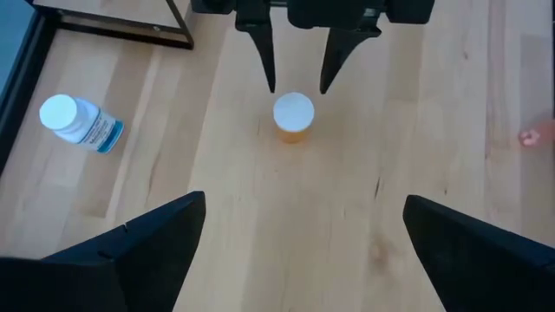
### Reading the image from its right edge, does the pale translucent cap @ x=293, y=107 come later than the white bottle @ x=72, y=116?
no

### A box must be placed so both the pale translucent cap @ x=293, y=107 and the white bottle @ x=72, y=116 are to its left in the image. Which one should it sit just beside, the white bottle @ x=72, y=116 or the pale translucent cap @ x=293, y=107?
the pale translucent cap

